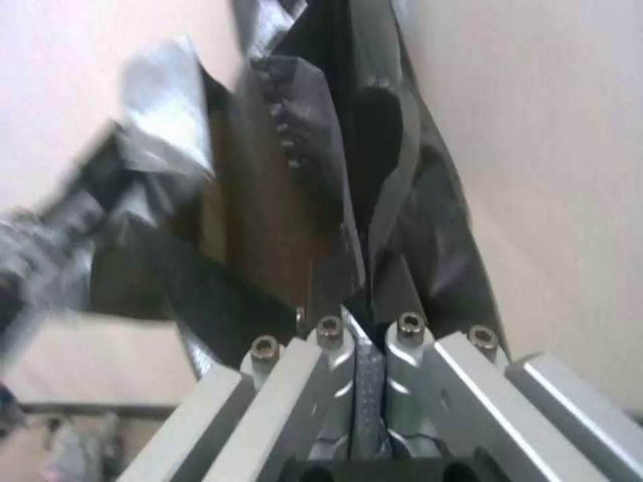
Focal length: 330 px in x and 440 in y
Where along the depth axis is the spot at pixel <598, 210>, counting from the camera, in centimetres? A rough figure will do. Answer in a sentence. From the viewpoint of this photo, the spot at pixel <598, 210> is 40 cm away.
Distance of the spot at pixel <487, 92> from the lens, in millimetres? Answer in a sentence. In camera coordinates, the spot at pixel <487, 92> has a depth of 381 mm.
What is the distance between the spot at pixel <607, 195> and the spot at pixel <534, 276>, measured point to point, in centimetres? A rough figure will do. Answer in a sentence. The vector from the spot at pixel <607, 195> to the spot at pixel <534, 276> has a length of 12 cm.
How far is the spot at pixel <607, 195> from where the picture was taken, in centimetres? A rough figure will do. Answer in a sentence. Seen from the camera, the spot at pixel <607, 195> lies at a depth of 39 cm.
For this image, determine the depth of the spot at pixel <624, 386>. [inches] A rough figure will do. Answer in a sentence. The estimated depth of the spot at pixel <624, 386> from the camera is 19 in.
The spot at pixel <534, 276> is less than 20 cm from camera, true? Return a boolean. False
